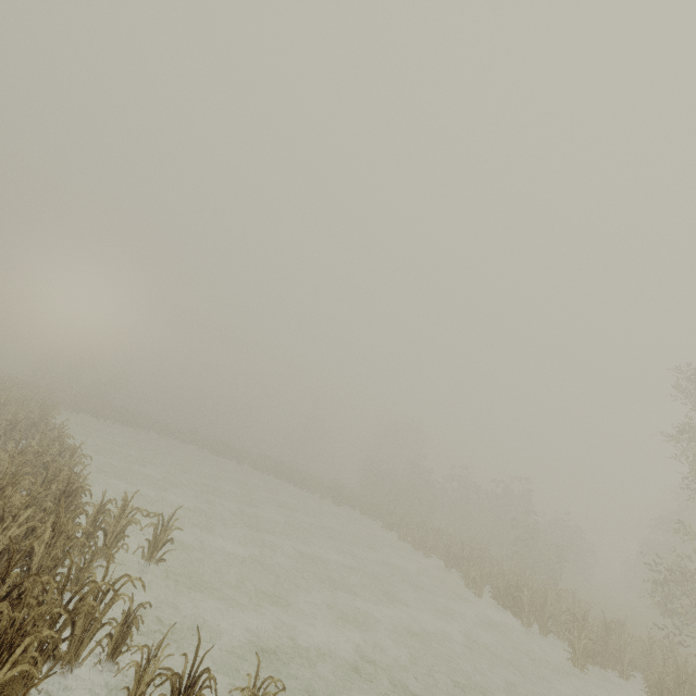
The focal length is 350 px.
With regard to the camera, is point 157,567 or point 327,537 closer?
point 157,567

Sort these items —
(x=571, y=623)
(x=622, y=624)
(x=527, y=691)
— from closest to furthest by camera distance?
(x=527, y=691), (x=571, y=623), (x=622, y=624)

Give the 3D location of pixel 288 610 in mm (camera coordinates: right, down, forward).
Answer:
(-1627, 7211, 9555)

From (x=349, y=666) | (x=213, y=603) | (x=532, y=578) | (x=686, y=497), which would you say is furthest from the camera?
(x=686, y=497)

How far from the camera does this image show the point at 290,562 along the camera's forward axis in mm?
13648

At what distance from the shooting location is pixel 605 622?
42.1 ft

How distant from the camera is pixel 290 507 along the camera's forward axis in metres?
26.2

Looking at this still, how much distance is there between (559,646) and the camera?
13703 millimetres

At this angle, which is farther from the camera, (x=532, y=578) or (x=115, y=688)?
(x=532, y=578)

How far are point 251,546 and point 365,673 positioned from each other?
7.70m

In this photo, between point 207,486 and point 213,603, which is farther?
point 207,486

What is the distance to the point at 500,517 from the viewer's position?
31.8 meters

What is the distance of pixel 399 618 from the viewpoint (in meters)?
11.5

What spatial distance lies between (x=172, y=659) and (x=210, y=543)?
23.2 ft

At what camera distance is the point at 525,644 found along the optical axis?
42.5 ft

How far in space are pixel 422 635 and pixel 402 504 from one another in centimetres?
2839

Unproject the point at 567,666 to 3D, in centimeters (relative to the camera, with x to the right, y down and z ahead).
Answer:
(759, 1102, 1205)

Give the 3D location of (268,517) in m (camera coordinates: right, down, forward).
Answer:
(-4.71, 9.95, 20.48)

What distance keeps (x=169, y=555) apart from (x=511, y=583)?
603 inches

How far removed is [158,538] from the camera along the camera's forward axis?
28.7ft

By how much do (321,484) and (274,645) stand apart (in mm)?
30184

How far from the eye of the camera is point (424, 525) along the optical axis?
86.7 feet
